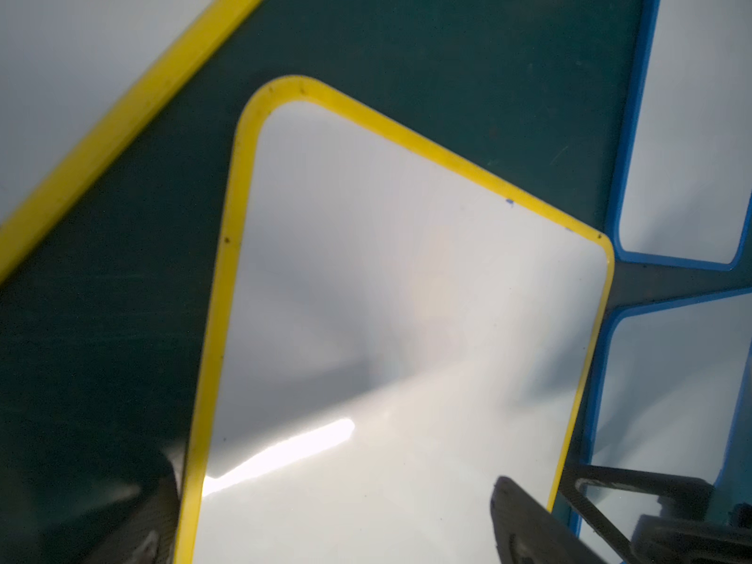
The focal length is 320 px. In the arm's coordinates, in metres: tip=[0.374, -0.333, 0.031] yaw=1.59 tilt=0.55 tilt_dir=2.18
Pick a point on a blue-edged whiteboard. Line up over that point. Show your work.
Blue-edged whiteboard: pixel (675, 353)
Spot straight below the gripper: (309, 441)
Offset right in the picture ≈ 0.292 m
Offset up in the picture ≈ -0.014 m (as if seen from straight overhead; perspective puts the point's pixel above the landing spot)
Picture right, in the arm's axes = (cos(yaw), sin(yaw)) = (cos(1.59), sin(1.59)) = (-0.019, 1.000)
Picture up, in the arm's axes = (-sin(yaw), cos(yaw)) = (-1.000, -0.019)
Move = offset right · picture right + offset up · picture up = 0.292 · (-0.019, 1.000) + (-0.014) · (-1.000, -0.019) = (0.008, 0.292) m
New position = tip + move = (0.374, -0.333) + (0.008, 0.292) = (0.382, -0.041) m
Distance to move = √(0.008² + 0.292²) = 0.292 m
Already lined up (within 0.02 m)? 0.292 ≥ 0.02, so no
